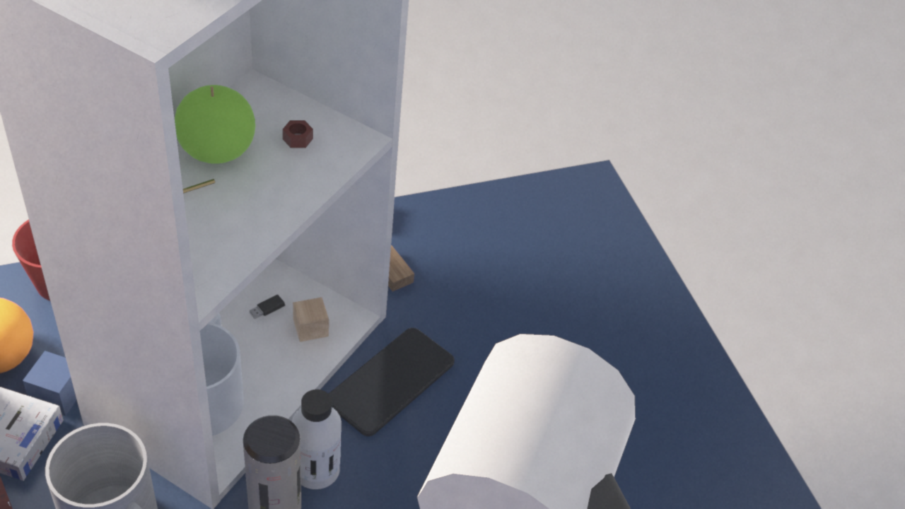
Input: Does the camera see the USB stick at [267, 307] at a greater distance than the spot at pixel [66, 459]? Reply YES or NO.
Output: YES
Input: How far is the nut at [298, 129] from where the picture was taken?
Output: 1.11 m
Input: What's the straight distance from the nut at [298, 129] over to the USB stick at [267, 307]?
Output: 0.28 m
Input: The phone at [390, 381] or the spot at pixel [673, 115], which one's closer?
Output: the phone at [390, 381]
